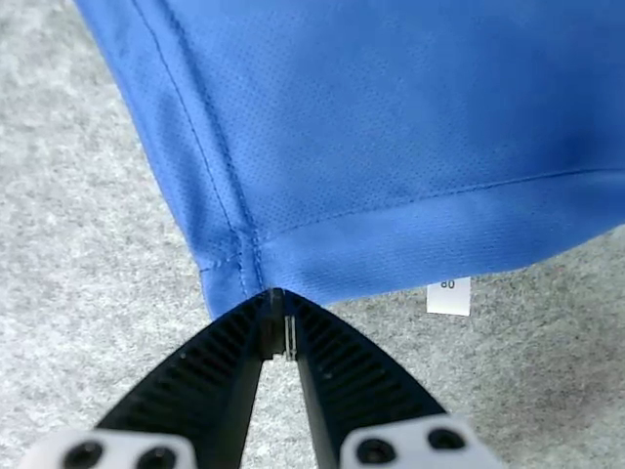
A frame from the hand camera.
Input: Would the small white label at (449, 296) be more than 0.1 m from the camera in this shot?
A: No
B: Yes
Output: B: Yes
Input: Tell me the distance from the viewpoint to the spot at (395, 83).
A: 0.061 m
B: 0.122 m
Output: B: 0.122 m
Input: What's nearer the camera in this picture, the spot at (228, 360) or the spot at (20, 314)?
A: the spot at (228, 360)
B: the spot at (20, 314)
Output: A: the spot at (228, 360)
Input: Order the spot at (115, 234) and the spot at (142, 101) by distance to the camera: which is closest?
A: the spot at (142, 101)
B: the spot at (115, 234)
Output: A: the spot at (142, 101)
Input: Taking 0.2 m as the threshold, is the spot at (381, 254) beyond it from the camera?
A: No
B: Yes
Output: A: No
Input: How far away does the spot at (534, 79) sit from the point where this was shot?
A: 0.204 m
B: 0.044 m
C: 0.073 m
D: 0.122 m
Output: D: 0.122 m
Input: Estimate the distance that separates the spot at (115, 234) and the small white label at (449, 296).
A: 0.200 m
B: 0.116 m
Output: B: 0.116 m
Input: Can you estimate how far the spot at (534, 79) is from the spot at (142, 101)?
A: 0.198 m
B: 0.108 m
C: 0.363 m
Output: B: 0.108 m
